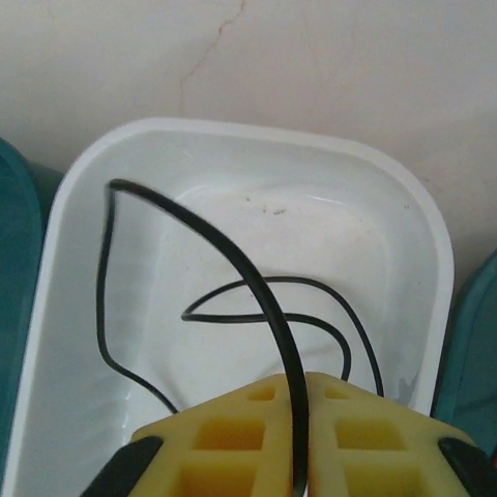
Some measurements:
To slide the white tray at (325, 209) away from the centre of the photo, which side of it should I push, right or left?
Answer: left
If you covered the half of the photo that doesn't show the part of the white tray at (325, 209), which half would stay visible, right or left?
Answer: right
